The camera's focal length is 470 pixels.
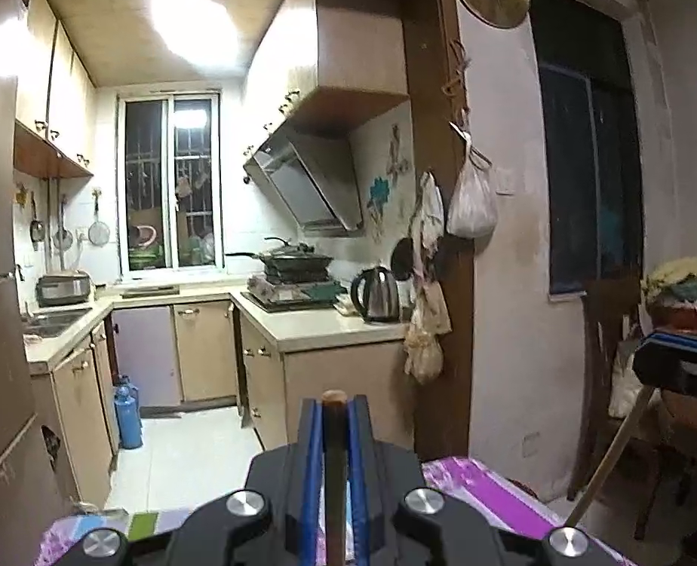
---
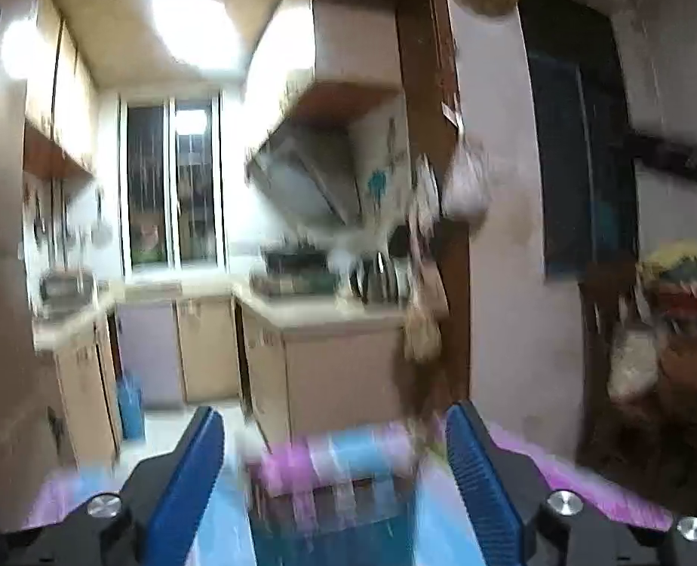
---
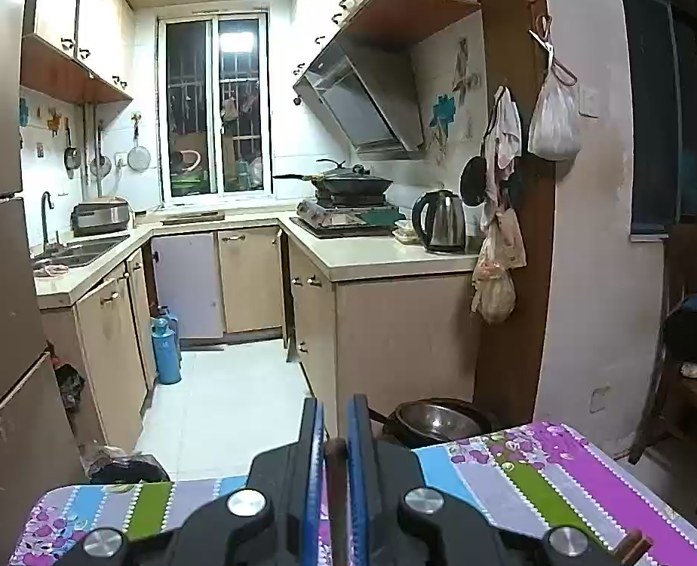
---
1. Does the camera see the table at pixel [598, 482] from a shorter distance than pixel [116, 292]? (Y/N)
Y
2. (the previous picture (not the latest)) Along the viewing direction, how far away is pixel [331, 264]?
2.32 meters from the camera.
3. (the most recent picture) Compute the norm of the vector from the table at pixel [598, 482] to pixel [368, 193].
Around 1.63 meters, point to point.
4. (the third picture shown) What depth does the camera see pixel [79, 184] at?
Roughly 2.55 meters from the viewpoint.
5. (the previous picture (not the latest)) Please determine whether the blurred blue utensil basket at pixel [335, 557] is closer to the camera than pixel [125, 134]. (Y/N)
Y
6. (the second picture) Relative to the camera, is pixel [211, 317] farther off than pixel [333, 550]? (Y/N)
Y
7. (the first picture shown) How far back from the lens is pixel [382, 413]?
Somewhere near 1.68 meters.
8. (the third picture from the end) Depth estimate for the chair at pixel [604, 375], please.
It's about 1.63 meters away.
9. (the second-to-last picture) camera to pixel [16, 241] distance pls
Approximately 0.88 meters.
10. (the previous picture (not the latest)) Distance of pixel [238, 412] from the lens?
Somewhere near 2.77 meters.
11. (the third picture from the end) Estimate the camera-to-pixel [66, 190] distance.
About 2.74 meters from the camera.
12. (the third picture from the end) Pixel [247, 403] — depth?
Approximately 2.75 meters.
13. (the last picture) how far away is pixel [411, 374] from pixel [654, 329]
Roughly 0.94 meters.
